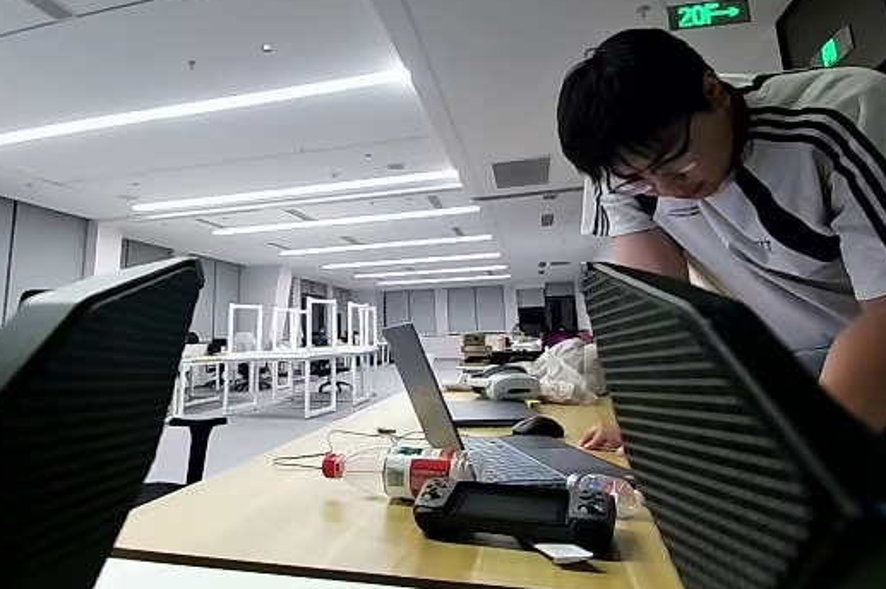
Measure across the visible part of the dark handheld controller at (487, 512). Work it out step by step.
Actual size ~ 19.7 cm
Endpoints: (413, 506), (613, 523)
Apparent size = sqrt((613 - 413)**2 + (523 - 506)**2) = 201 px
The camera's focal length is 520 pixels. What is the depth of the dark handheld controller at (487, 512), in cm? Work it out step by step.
Distance = focal length * actual size / apparent size = 520 * 19.7 / 201 = 51.0 cm
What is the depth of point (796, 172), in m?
0.722
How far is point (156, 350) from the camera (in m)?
0.081
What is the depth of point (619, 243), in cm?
98.4
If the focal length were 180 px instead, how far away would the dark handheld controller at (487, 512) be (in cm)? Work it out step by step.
Distance = focal length * actual size / apparent size = 180 * 19.7 / 201 = 17.6 cm
